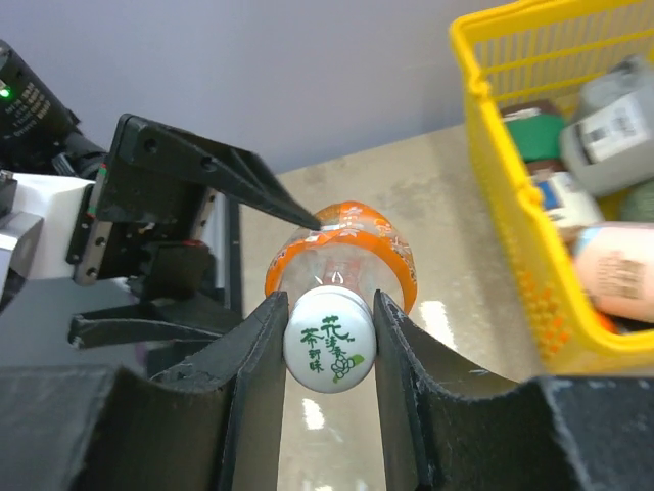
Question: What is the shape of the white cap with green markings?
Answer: The white cap is round.

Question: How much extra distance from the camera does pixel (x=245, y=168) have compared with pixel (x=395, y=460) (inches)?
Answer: 6.6

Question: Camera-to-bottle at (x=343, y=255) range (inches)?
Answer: 6.7

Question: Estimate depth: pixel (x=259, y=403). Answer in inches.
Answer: 3.4

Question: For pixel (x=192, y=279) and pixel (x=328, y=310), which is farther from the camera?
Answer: pixel (x=192, y=279)

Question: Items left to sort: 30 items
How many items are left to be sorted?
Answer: There are 30 items left to be sorted.

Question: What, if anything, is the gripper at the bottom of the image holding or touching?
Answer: The gripper is holding a clear and orange container by its white cap, which bears green markings.

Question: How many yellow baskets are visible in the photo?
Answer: There is one yellow basket visible.

